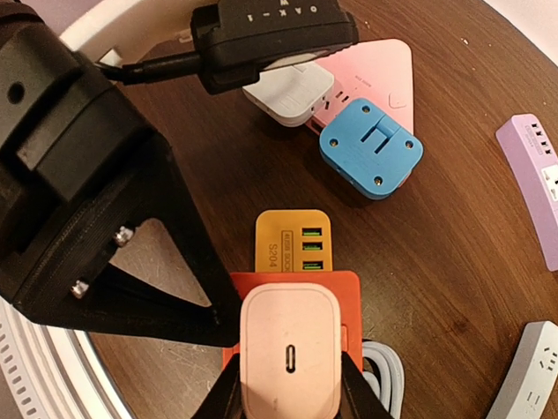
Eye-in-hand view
distance from camera to point (162, 243)?
(A) 22.2 centimetres
(B) 39.2 centimetres
A
distance from camera to point (427, 385)?
(A) 18.3 centimetres
(B) 11.2 centimetres
A
distance from camera to point (524, 271)?
(A) 20.7 centimetres
(B) 5.9 centimetres
(C) 11.0 centimetres
(D) 3.1 centimetres
A
distance from camera to point (231, 217)?
(A) 176.5 centimetres
(B) 45.1 centimetres
(C) 22.8 centimetres
(D) 89.3 centimetres
C
distance from camera to point (509, 93)?
(A) 56.5 centimetres
(B) 27.3 centimetres
(C) 116.9 centimetres
B
distance from camera to point (166, 264)?
(A) 13.1 centimetres
(B) 35.8 centimetres
(C) 21.7 centimetres
(D) 59.2 centimetres
C
How far is point (116, 56) from me, looking through this camera?
(A) 11.6 centimetres
(B) 4.4 centimetres
(C) 7.2 centimetres
C
